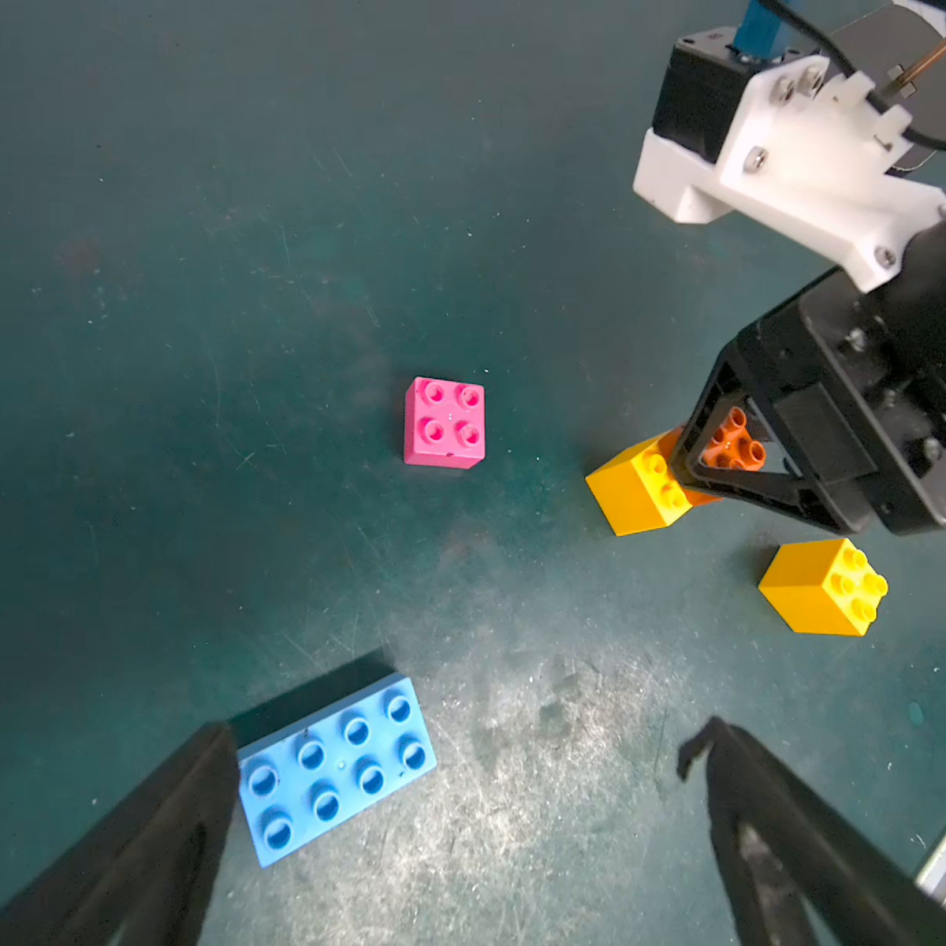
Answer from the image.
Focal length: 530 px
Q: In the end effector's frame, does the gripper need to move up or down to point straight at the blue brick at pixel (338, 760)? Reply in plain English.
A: It's down.
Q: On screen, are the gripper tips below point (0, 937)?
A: No.
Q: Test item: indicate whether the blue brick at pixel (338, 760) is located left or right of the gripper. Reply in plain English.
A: Left.
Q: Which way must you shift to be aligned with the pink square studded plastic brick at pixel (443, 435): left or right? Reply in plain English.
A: Hmm, left.
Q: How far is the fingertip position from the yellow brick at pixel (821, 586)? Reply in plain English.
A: It measures 225mm.
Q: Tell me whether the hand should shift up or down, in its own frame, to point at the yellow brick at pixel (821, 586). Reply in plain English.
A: It's down.
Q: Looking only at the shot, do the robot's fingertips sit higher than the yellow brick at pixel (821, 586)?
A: No.
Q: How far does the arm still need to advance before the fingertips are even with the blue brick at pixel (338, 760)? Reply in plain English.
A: That'd be 55mm.
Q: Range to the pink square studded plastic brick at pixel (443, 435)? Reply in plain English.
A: 217mm, roughly.
